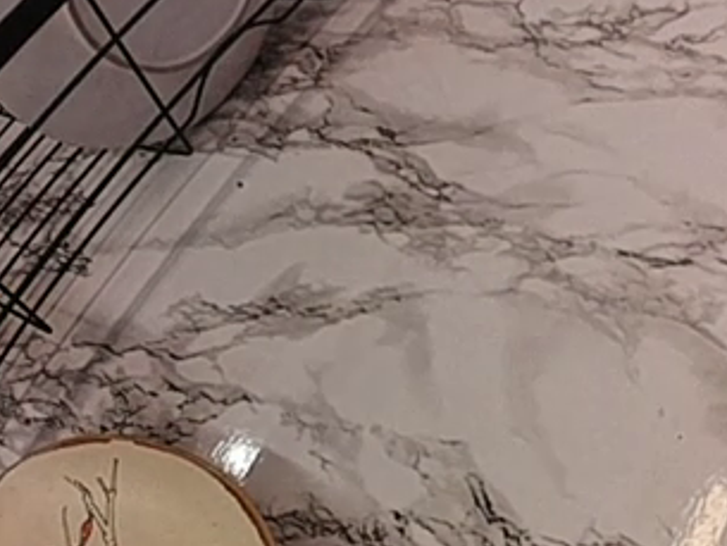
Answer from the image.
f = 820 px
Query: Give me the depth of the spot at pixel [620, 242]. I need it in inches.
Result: 12.6 inches
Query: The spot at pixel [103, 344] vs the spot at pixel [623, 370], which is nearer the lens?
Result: the spot at pixel [623, 370]
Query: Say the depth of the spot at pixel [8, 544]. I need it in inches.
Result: 12.7 inches
